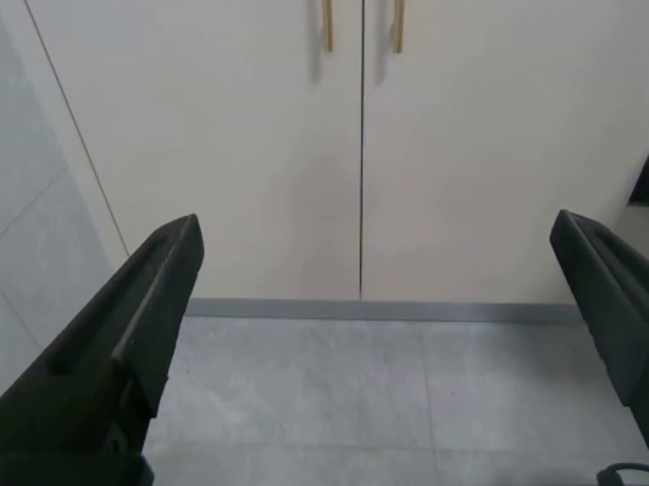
**What is the Euclidean distance between the surface at (49,122) and the surface at (451,49)? Use m. Answer in JSON.**
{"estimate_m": 0.515}

**What distance separates the surface at (412,403) from the camera? Use m. Answer in JSON.**
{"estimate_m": 0.784}

**Checking: how far is the surface at (49,122) from my camera right now? Use m. Answer in JSON.**
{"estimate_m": 0.625}

**Figure out whether the surface at (387,207) or the surface at (602,79) is nearer the camera. Answer in JSON.**
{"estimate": "surface at (602,79)"}

**Compute the depth of the surface at (277,39) in camera coordinates. Use m. Answer in JSON.**
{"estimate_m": 0.537}

**From this vantage point, how far off is the surface at (426,306)? Use m. Answer in JSON.**
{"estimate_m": 0.879}

**How far away from the viewer does the surface at (451,49) sit? Use m. Answer in JSON.**
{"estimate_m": 0.529}

